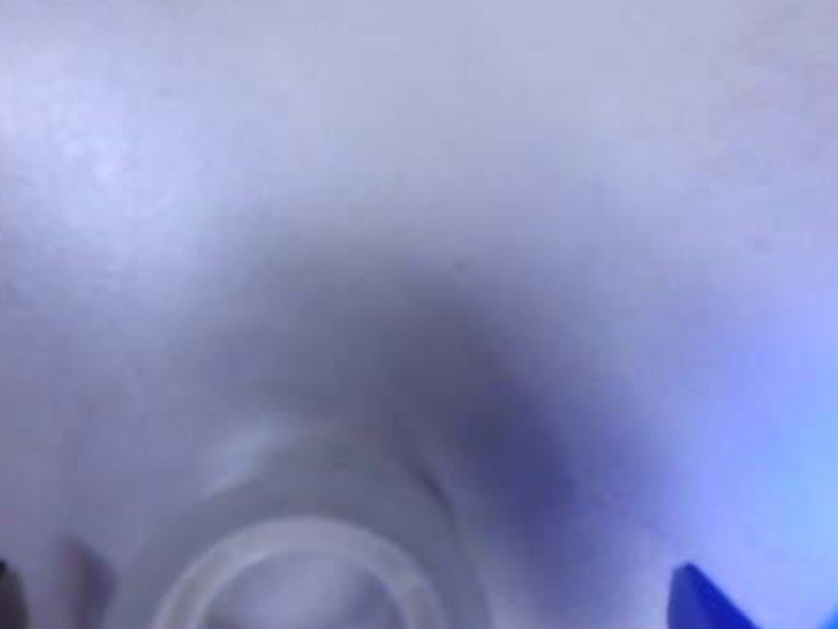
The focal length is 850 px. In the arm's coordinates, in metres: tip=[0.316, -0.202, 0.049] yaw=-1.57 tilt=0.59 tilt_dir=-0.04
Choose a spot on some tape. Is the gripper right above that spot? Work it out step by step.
Tape: pixel (300, 603)
Going straight down, the gripper lands at: (351, 521)
Offset right in the picture ≈ -0.007 m
Offset up in the picture ≈ -0.011 m
Picture right, in the arm's axes = (cos(yaw), sin(yaw)) = (cos(-1.57), sin(-1.57)) = (0.001, -1.000)
Picture up, in the arm's axes = (-sin(yaw), cos(yaw)) = (1.000, 0.001)
Move = offset right × picture right + offset up × picture up = -0.007 × (0.001, -1.000) + (-0.011) × (1.000, 0.001) = (-0.011, 0.007) m
Target = tip + move = (0.316, -0.202) + (-0.011, 0.007) = (0.305, -0.195) m
Distance to move = √((-0.011)² + 0.007²) = 0.013 m
Lined up (within 0.02 m)? 0.013 < 0.02, so yes
